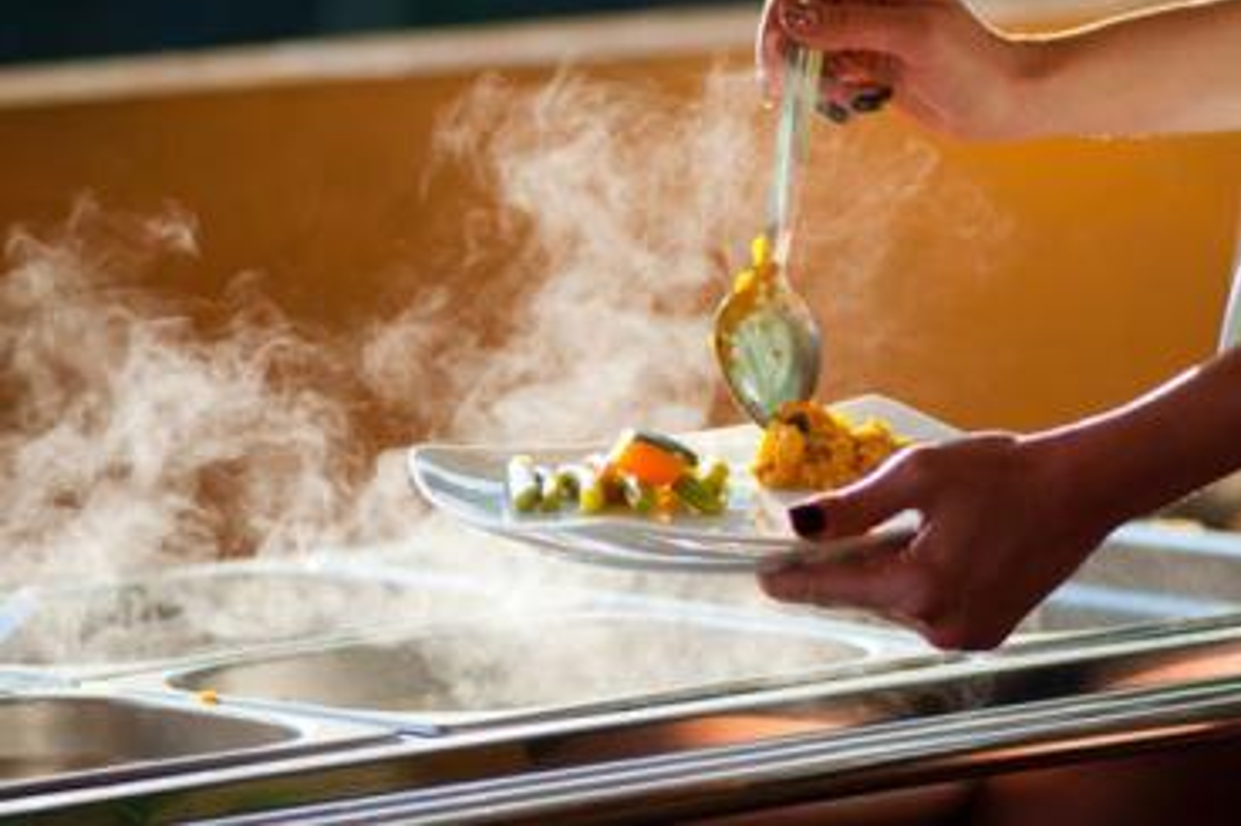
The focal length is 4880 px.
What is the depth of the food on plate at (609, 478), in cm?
245.6
